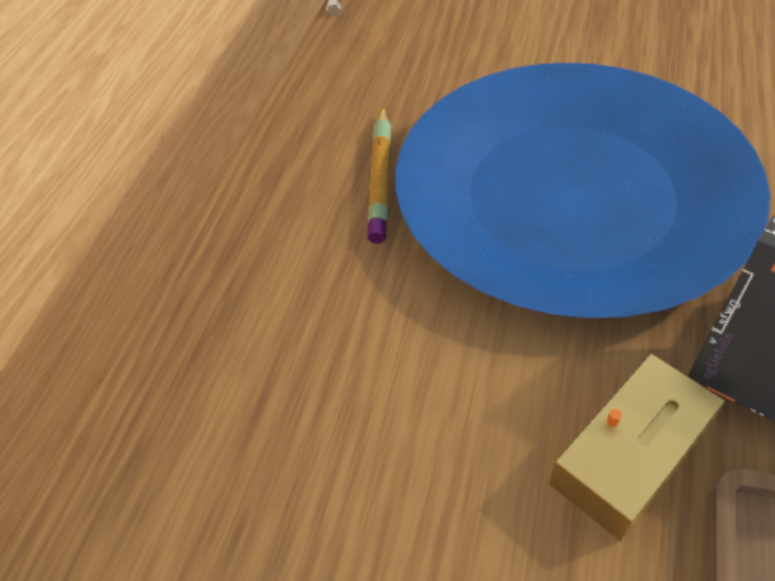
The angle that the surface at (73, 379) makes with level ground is 90°.
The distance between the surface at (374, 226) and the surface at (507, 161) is 4.7 inches.
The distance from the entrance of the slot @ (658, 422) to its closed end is 0.2 inches.
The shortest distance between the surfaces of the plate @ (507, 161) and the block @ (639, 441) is 1.1 inches.
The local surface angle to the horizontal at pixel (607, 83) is 26°.
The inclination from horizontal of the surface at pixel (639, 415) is 0°.
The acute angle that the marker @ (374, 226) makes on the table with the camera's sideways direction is 88°.
